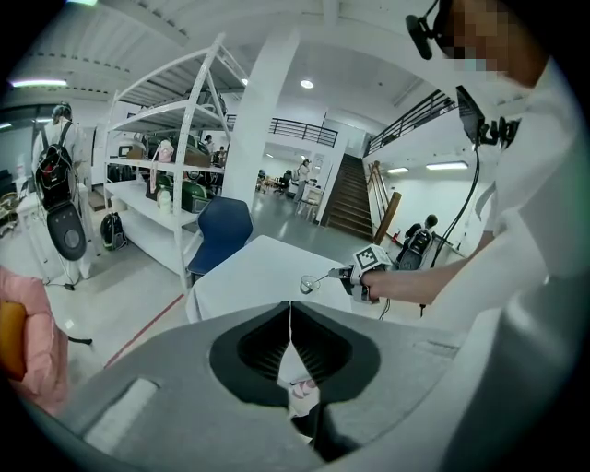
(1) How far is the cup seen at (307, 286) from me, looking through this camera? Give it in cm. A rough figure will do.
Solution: About 52 centimetres.
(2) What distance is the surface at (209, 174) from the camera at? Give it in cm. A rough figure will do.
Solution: Maybe 134 centimetres.
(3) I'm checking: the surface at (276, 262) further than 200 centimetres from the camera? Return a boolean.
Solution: false
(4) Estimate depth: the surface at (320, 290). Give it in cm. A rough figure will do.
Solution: It's 64 centimetres away.
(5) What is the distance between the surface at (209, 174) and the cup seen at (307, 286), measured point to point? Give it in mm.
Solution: Straight line: 1548 millimetres.
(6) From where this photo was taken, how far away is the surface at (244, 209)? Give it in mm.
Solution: 1139 millimetres or so.
